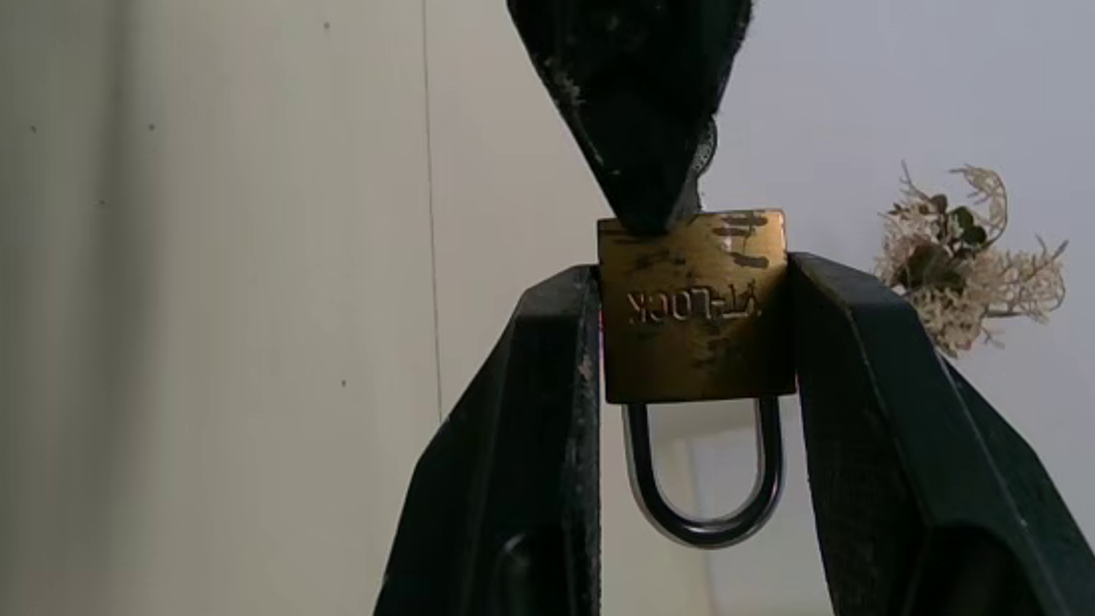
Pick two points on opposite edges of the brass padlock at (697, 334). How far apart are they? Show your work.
True span ≈ 2.3 cm
Endpoints: (690, 217), (701, 401)
Apparent span = sqrt((701 - 690)^2 + (401 - 217)^2) = 184 px
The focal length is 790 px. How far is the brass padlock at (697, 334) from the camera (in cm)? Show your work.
Depth = focal length * true span / apparent span = 790 * 2.3 / 184 = 9.9 cm
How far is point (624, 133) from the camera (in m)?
0.092
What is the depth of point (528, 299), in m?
0.090
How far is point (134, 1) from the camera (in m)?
0.208
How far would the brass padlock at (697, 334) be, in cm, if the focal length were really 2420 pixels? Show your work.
Depth = focal length * true span / apparent span = 2420 * 2.3 / 184 = 30.2 cm
